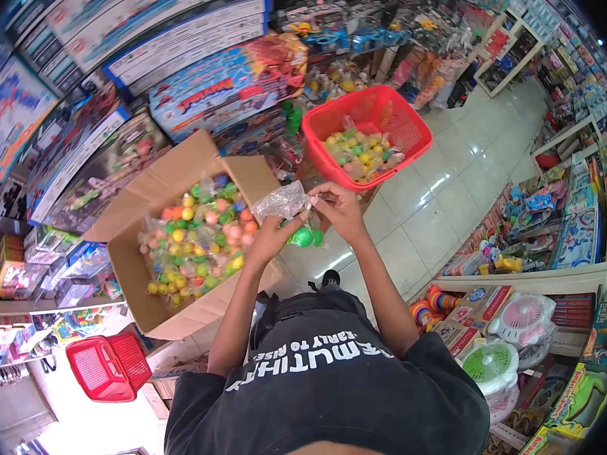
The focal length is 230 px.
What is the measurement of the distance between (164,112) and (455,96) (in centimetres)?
206.7

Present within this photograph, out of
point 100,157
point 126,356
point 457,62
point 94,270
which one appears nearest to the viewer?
point 100,157

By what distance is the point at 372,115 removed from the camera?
82.2 cm

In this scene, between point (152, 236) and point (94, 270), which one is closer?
point (152, 236)

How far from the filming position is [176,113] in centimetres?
44.5

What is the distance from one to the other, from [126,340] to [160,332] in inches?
16.06

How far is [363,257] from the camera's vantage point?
1.356 feet

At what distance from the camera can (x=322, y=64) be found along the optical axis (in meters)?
1.029

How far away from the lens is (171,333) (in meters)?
0.534

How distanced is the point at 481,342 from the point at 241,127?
47.11 inches

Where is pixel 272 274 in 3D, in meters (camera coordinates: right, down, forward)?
(-0.083, 0.129, 0.633)

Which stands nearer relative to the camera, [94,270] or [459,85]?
[94,270]

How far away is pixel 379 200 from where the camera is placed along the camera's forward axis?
1.527m

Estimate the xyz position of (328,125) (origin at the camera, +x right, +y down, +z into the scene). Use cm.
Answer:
(10.7, -41.6, 88.5)

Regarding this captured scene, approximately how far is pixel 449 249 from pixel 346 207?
1535 millimetres

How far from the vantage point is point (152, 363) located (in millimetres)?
1199

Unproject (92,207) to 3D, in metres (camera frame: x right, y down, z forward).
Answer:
(-0.613, -0.061, 0.472)

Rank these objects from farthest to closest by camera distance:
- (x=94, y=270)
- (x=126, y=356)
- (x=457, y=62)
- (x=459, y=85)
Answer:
(x=459, y=85), (x=457, y=62), (x=94, y=270), (x=126, y=356)

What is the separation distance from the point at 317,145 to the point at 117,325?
1.844 meters

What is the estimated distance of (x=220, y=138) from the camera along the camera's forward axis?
0.740 m

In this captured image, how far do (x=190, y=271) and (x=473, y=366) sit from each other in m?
0.986

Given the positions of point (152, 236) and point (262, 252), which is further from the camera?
point (152, 236)

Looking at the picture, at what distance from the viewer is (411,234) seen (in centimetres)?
151.6
